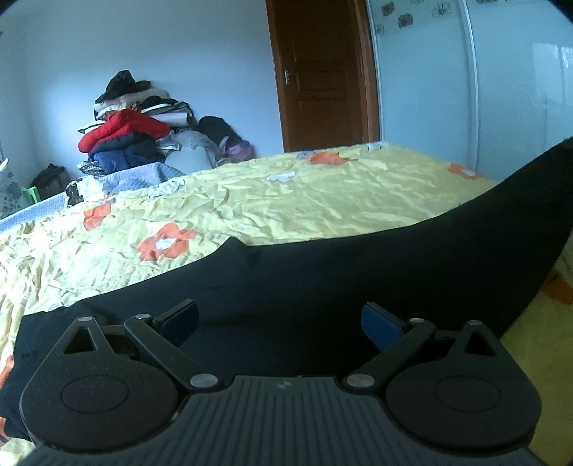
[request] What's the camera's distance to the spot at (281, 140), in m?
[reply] roughly 2.415 metres
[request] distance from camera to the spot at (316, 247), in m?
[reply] roughly 0.281 metres
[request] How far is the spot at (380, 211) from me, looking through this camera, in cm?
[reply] roughly 35.6 centimetres
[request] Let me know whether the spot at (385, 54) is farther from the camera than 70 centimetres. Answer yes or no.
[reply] yes
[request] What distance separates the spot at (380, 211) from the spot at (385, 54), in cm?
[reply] roughly 128.5 centimetres
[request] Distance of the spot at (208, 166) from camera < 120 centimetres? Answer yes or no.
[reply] no
